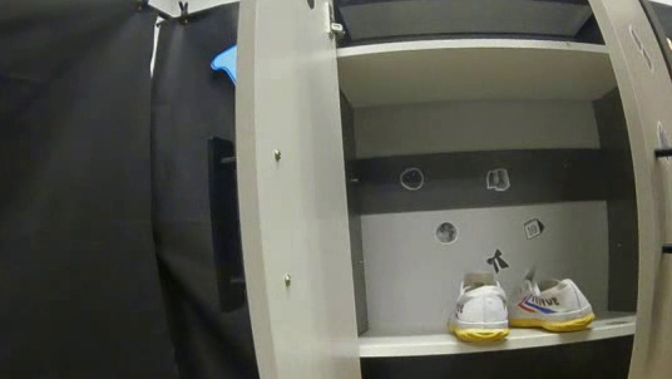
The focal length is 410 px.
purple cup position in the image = Not found
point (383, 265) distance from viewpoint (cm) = 72.4
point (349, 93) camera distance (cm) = 65.2
